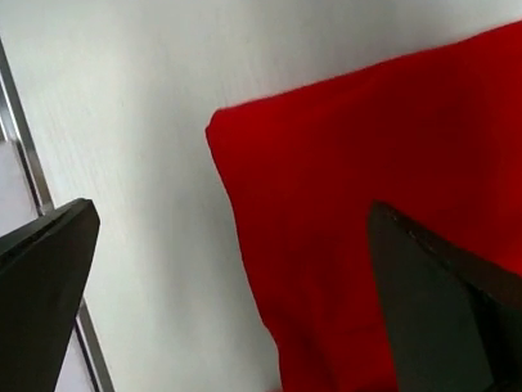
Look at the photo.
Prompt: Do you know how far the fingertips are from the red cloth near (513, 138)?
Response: Around 91 millimetres to the red cloth near (513, 138).

